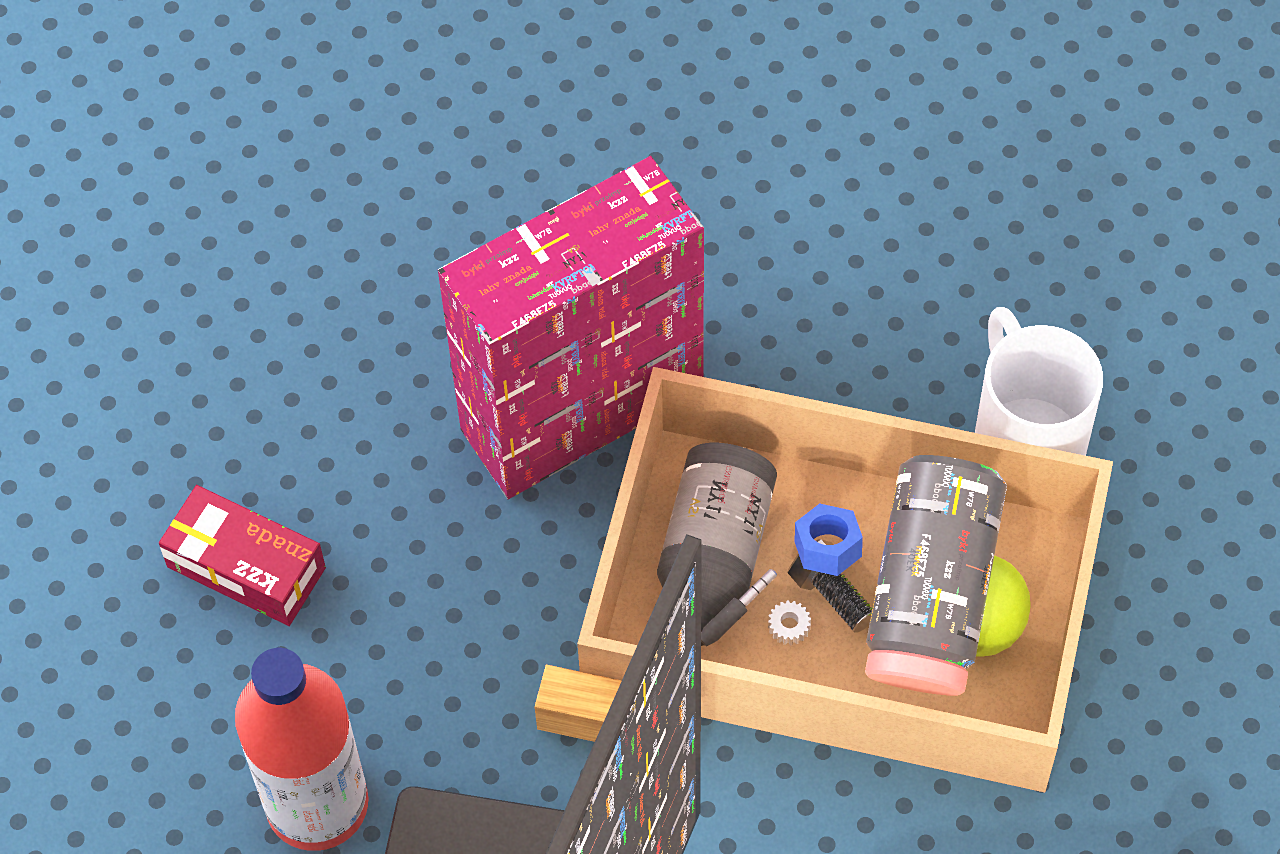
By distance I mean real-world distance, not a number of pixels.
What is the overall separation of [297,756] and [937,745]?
15.78 inches

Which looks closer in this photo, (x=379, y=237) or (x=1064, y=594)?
(x=1064, y=594)

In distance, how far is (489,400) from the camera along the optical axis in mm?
1958

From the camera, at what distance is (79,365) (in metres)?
2.118

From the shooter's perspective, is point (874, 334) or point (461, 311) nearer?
point (461, 311)

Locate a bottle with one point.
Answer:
[301,752]

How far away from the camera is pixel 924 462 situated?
1915 millimetres

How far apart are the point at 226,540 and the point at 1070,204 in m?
0.625

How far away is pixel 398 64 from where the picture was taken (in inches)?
87.65

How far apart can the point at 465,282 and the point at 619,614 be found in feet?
0.856

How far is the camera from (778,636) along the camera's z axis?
6.577 feet

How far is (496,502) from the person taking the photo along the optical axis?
206.5 cm

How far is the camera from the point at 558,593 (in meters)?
2.034

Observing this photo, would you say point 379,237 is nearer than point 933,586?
No

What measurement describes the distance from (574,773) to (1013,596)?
0.297 metres

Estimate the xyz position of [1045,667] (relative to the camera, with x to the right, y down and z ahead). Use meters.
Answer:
(0.259, 0.154, 2.002)

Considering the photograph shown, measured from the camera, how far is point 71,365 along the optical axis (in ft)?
6.948

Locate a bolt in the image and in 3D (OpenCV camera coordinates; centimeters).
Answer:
(834, 593), at (12.4, 10.6, 200.3)

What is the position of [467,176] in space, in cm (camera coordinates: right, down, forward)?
(-12.0, -17.4, 218.2)
